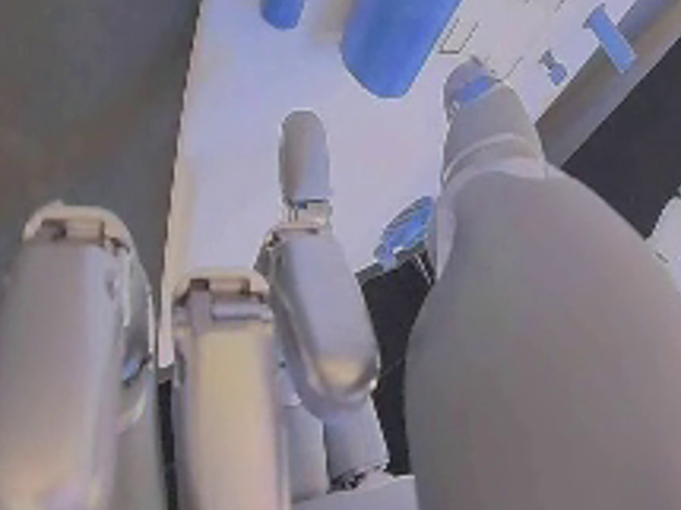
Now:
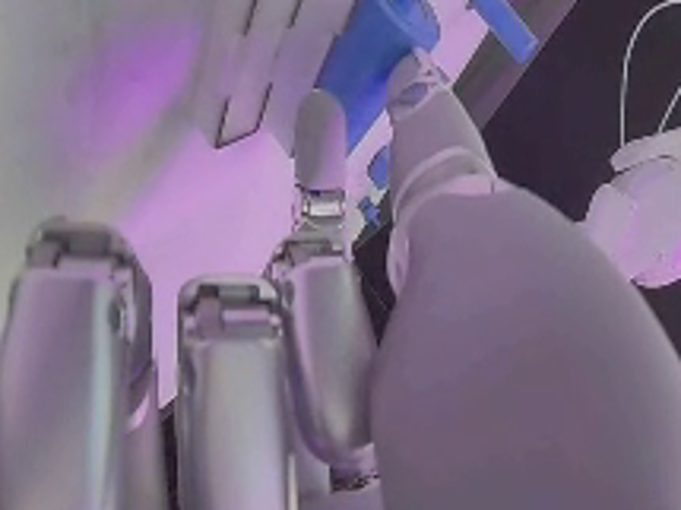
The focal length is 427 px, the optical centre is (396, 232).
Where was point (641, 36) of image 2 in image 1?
out of view
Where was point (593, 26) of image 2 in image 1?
[674, 85]
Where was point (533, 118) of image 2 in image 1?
[611, 163]
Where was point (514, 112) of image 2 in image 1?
[595, 155]
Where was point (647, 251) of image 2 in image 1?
out of view
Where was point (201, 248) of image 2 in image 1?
[378, 147]
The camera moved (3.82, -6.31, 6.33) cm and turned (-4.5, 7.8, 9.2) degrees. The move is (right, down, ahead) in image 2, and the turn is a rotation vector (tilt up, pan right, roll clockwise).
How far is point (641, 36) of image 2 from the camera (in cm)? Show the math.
Match in image 1: out of view, so can't triangulate
Depth by eye ≈ 63.1 cm
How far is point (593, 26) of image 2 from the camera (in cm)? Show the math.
Match in image 1: (674, 85)
Lens distortion: too large to triangulate
Depth by eye ≈ 66.1 cm
